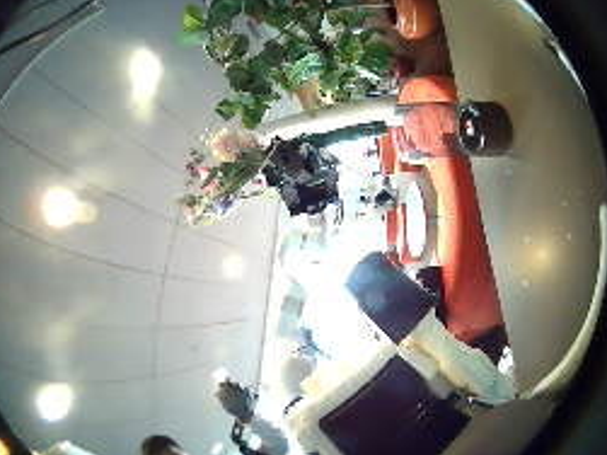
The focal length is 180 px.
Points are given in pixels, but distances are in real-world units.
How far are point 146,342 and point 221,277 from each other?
128.6 centimetres

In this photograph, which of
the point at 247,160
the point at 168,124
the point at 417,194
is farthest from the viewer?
the point at 417,194

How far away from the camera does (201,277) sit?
1990 mm

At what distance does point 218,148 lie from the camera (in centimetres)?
39.3

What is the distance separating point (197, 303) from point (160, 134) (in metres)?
1.978

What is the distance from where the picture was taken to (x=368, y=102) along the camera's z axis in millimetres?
2587

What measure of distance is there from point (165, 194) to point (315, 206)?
1738 millimetres

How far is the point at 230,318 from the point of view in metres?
2.508

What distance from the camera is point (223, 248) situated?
2391 millimetres

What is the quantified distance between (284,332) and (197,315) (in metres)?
2.058

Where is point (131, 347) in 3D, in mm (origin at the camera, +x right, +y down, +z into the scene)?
(-1517, 1150, 1022)

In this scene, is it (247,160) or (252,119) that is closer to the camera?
(247,160)

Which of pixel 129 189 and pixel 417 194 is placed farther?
pixel 417 194

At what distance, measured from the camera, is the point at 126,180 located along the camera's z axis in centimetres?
108.4

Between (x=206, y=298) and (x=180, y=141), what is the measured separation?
1951mm

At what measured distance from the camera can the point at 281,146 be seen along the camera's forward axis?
0.357 m

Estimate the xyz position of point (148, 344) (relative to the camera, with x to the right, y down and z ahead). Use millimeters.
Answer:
(-1469, 1202, 1208)

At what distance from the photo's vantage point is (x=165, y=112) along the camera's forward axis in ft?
4.501

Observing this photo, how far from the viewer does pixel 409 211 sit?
2223 millimetres

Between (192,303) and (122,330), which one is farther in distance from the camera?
(192,303)

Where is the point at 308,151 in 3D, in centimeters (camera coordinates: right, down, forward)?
(1.3, -15.8, 36.7)

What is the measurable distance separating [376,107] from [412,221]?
6.250ft

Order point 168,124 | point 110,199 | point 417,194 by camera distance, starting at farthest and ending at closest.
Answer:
point 417,194
point 168,124
point 110,199
